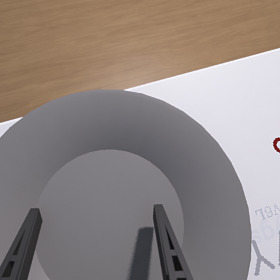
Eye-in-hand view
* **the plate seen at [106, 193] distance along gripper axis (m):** 0.012
